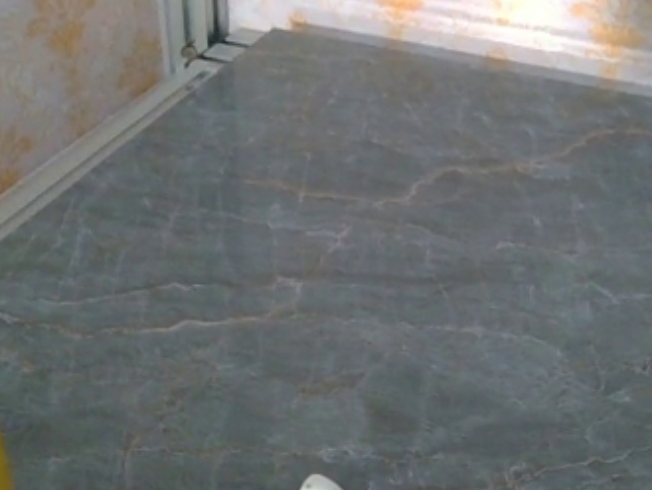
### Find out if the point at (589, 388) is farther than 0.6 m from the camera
Nope

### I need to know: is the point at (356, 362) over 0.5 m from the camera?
Nope

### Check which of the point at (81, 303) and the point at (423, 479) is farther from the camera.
point at (81, 303)

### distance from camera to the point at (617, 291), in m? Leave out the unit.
0.305

